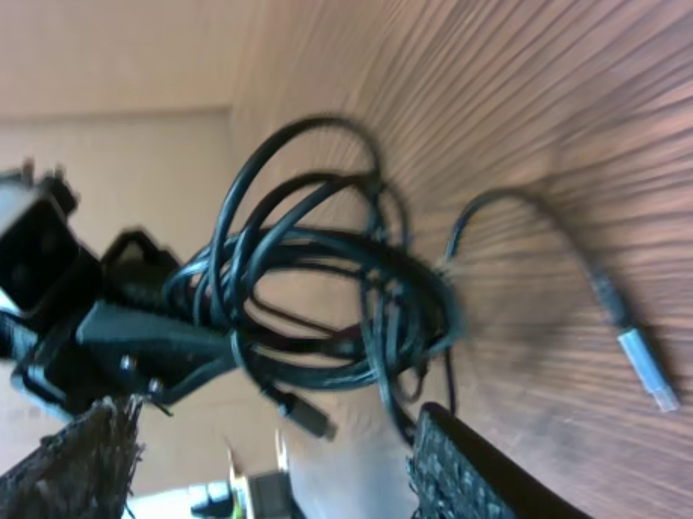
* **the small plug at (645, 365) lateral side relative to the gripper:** Right
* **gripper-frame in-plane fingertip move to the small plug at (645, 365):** Right 12.9 cm and down 3.9 cm
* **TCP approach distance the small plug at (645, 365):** 6.8 cm
